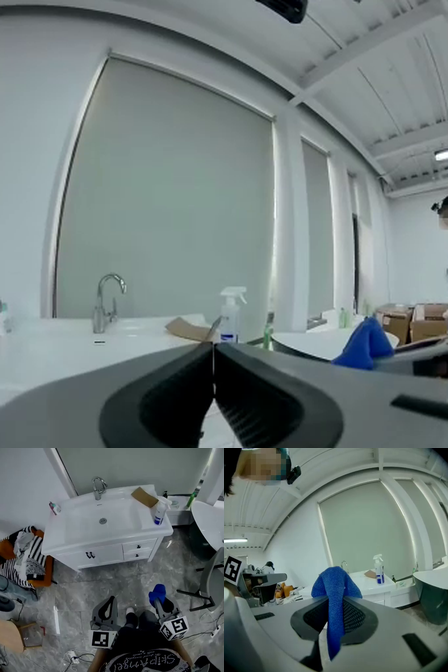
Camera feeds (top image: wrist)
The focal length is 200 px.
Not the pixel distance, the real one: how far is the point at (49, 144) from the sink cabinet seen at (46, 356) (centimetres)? 92.6cm.
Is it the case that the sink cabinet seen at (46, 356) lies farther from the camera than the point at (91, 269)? No.
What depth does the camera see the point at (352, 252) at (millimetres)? 2186mm.
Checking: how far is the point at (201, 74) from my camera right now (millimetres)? 1452mm.
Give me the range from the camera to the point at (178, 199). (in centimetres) 124.3cm.
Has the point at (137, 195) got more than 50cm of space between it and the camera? Yes.
